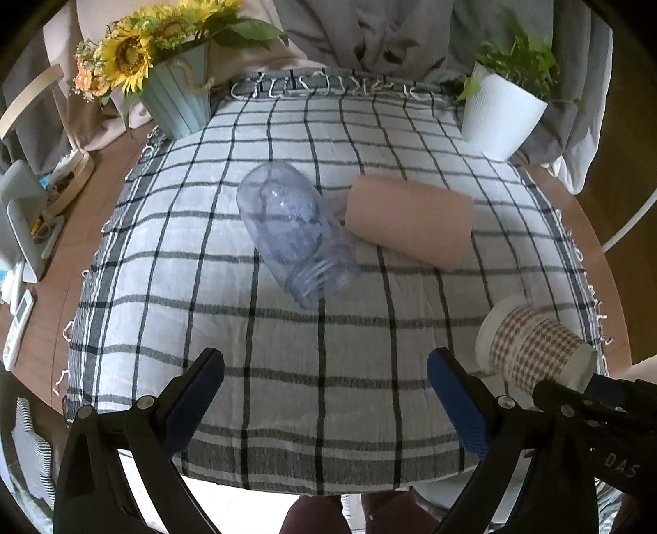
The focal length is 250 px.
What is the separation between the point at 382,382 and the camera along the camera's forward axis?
7.36 inches

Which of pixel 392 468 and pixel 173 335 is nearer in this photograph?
pixel 392 468

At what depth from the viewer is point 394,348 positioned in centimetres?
20.0

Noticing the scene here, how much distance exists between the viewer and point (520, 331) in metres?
0.136

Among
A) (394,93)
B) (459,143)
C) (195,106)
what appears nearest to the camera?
(195,106)

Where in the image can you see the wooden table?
(67, 274)

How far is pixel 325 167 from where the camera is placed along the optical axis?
0.296 meters

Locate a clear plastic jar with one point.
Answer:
[296,238]

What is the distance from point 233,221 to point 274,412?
0.193 metres

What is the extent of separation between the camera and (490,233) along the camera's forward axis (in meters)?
0.258

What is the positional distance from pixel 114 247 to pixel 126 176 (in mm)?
169

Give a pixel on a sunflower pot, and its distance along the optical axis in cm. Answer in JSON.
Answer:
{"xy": [177, 95], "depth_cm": 26.3}

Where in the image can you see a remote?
(18,324)

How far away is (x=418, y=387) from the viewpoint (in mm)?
185

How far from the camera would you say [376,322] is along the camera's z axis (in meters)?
0.210

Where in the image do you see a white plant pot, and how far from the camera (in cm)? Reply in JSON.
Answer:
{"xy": [500, 110], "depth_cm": 25.2}

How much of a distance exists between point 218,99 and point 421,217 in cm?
47.0

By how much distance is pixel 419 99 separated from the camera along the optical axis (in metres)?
0.398

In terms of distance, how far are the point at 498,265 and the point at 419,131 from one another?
0.859 ft

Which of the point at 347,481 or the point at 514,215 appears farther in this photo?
the point at 514,215

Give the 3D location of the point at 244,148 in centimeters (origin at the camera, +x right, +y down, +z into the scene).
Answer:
(-11.7, -18.8, 31.6)

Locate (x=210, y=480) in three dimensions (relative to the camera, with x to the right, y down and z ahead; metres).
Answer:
(-0.096, 0.167, 0.143)
